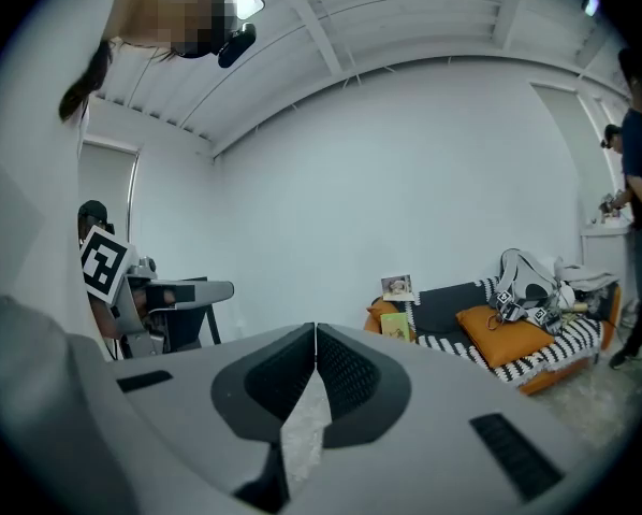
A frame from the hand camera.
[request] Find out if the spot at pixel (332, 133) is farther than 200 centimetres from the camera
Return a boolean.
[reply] false
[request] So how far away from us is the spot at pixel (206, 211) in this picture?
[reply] 179 centimetres
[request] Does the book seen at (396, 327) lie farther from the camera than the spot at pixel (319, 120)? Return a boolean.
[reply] false
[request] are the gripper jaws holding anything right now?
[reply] no, they're empty
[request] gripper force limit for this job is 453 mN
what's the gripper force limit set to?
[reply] 453 mN
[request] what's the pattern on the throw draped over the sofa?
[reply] black and white stripes
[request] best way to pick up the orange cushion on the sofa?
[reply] pinch a corner or edge, then lift gently
